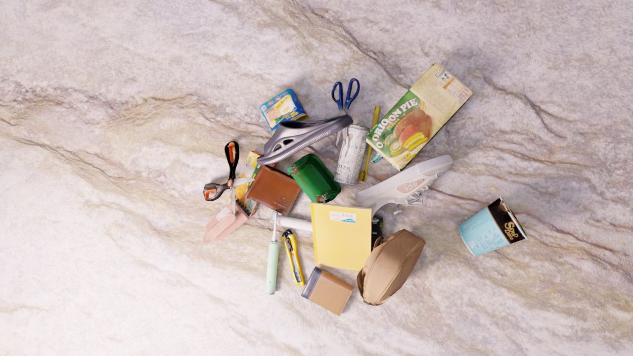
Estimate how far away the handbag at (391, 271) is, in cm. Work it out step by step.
Edge pixels: (410, 232), (365, 303)
Real span across the view: about 19.1 cm
Span in the image = sqrt((410 - 365)^2 + (303 - 232)^2) = 84 px
Focal length: about 450 px
Depth = focal length * real span / span in the image = 450 * 19.1 / 84 = 102.3 cm
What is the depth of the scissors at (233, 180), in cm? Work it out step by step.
Edge pixels: (234, 140), (213, 201)
Real span across the view: about 16.3 cm
Span in the image = sqrt((234 - 213)^2 + (201 - 140)^2) = 65 px
Depth = focal length * real span / span in the image = 450 * 16.3 / 65 = 112.8 cm
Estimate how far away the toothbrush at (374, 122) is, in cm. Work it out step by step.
Edge pixels: (377, 105), (362, 181)
Real span across the view: about 19.1 cm
Span in the image = sqrt((377 - 362)^2 + (181 - 105)^2) = 77 px
Depth = focal length * real span / span in the image = 450 * 19.1 / 77 = 111.6 cm
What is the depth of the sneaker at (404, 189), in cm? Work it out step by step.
Edge pixels: (359, 205), (453, 160)
Real span across the view: about 24.4 cm
Span in the image = sqrt((453 - 359)^2 + (205 - 160)^2) = 104 px
Depth = focal length * real span / span in the image = 450 * 24.4 / 104 = 105.6 cm
